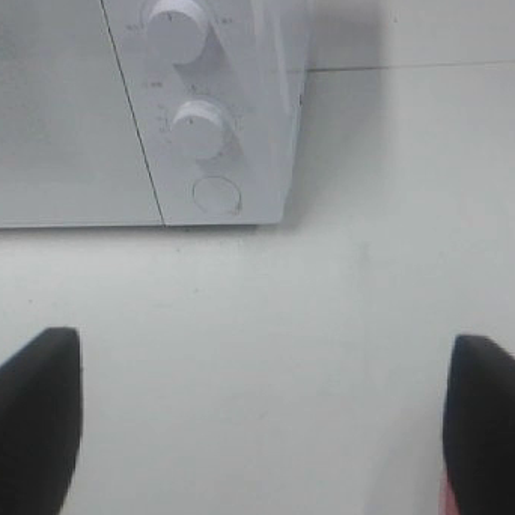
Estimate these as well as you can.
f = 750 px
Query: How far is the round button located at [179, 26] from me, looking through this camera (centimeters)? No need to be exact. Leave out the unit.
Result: 44
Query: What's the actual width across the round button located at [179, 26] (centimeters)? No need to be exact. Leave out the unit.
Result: 4
